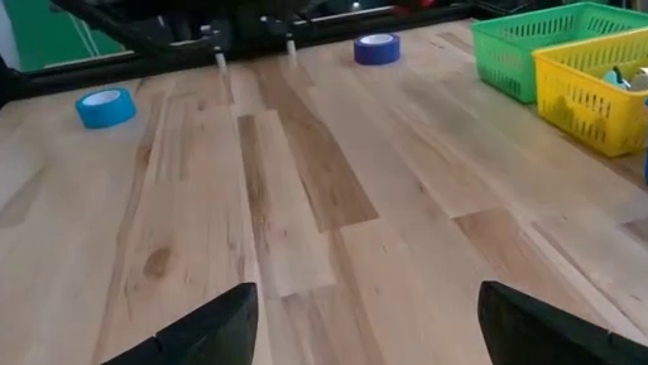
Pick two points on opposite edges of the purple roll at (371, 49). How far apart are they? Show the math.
Actual size ≈ 6.0 cm
Edges: (354, 49), (399, 49)
Size in pixels = 399 − 354 = 45 px
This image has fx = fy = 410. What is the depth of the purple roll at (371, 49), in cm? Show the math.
Distance = focal length × actual size ÷ size in pixels = 410 × 6.0 ÷ 45 = 54.7 cm
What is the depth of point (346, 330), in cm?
21.5
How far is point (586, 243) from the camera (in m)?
0.246
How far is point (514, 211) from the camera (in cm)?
27.7
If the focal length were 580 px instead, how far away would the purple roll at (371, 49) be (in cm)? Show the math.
Distance = focal length × actual size ÷ size in pixels = 580 × 6.0 ÷ 45 = 77.3 cm
